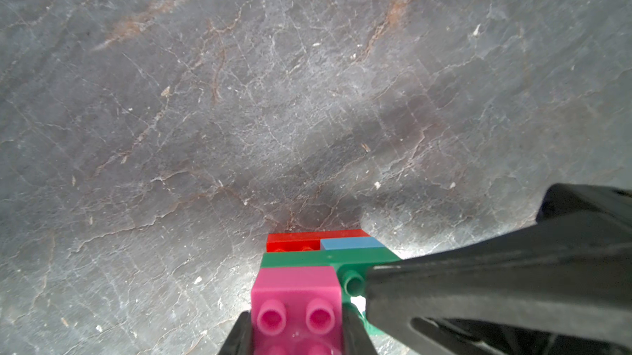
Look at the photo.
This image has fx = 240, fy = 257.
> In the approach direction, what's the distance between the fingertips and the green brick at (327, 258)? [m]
0.024 meters.
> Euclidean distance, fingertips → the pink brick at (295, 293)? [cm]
2.3 centimeters.
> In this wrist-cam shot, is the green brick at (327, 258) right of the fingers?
Yes.
